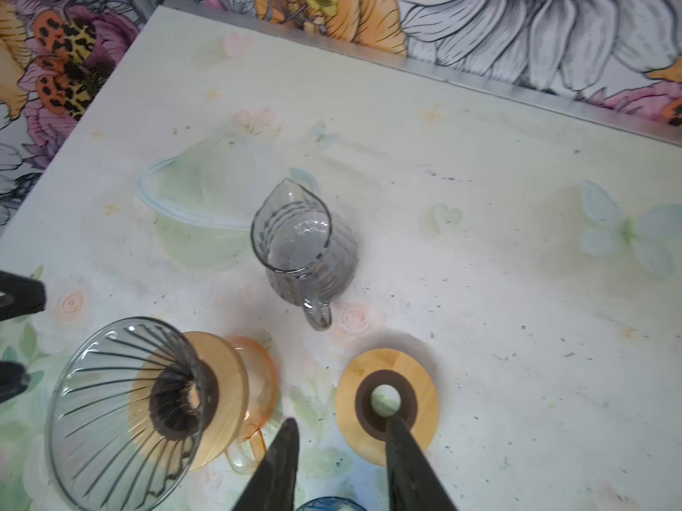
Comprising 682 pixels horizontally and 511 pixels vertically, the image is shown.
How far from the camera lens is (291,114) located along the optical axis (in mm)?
421

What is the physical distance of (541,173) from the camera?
0.343m

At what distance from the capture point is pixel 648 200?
0.317m

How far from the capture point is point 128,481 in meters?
0.184

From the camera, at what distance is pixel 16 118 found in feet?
1.517

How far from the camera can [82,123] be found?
477 millimetres

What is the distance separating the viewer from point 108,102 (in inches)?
18.96

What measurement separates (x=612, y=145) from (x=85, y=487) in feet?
1.861

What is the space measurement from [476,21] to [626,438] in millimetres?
450

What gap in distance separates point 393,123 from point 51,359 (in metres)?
0.533

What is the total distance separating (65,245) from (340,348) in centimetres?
42.1

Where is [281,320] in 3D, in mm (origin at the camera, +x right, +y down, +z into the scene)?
(-71, 74, 337)

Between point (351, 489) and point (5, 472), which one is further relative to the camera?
point (5, 472)

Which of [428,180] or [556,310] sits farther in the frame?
[428,180]

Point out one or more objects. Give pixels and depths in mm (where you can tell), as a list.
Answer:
- loose wooden ring (386, 403)
- dripper (119, 407): 213 mm

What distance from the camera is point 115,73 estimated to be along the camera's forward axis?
0.499 m

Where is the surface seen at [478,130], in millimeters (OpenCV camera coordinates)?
(175, -148, 371)

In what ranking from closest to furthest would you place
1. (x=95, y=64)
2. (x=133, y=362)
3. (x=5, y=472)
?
(x=133, y=362) < (x=5, y=472) < (x=95, y=64)
